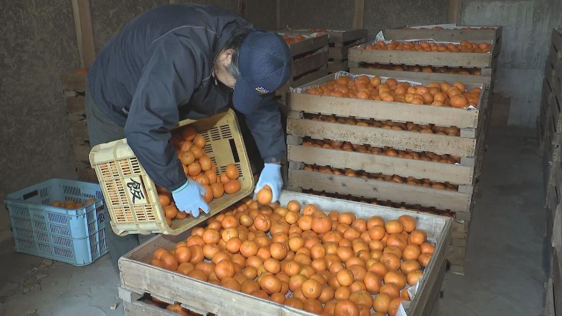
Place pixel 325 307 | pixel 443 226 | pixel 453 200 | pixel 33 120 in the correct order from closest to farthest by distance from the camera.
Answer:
1. pixel 325 307
2. pixel 443 226
3. pixel 453 200
4. pixel 33 120

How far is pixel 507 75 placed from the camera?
338 inches

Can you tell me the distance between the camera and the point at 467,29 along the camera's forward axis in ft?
21.1

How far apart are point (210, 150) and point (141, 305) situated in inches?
47.8

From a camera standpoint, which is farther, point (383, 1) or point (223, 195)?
point (383, 1)

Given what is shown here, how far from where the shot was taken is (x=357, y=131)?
3824 millimetres

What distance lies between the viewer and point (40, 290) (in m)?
3.63

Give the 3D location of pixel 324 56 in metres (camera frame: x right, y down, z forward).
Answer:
(0.56, -1.32, 6.30)

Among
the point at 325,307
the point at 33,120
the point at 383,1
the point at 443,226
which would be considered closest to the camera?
the point at 325,307

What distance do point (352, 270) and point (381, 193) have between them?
1.49 meters

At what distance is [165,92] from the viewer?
226cm

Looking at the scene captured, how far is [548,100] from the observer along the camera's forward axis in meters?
6.39

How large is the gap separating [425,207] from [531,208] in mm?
1995

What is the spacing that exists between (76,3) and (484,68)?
422 cm

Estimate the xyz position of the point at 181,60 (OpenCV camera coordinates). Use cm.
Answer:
(-47, -46, 227)

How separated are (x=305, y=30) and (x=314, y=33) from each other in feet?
2.66

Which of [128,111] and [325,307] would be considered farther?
[128,111]

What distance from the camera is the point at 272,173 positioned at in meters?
3.23

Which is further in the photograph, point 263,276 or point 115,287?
point 115,287

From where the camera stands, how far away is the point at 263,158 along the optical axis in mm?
3297

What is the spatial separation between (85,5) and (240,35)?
10.7 feet

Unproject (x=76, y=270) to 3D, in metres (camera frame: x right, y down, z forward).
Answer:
(-1.65, 0.91, 3.91)

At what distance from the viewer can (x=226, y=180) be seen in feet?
10.2
